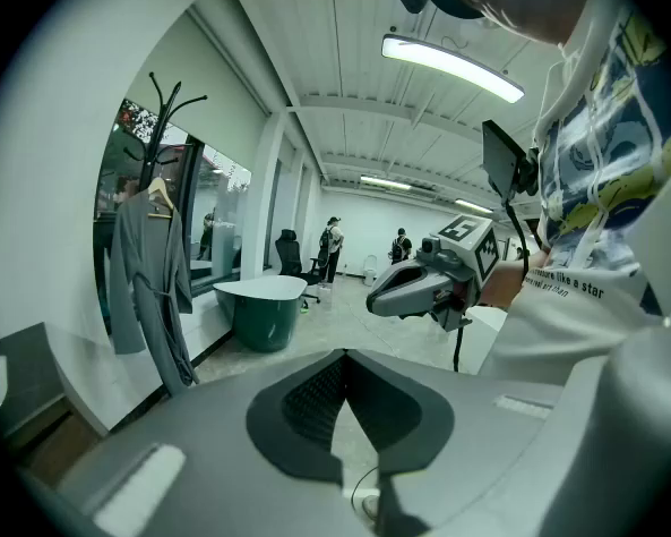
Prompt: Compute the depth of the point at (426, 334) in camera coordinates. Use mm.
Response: 2046 mm or so.

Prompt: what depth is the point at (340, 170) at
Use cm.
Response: 377.5 cm, roughly.

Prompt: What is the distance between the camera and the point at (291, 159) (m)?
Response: Maybe 2.561 m.

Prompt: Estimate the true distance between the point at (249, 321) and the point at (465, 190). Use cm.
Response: Roughly 451.3 cm in a straight line.

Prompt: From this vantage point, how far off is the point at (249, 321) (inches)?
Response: Looks like 46.3 in.

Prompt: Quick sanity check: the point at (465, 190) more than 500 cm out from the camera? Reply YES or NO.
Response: NO

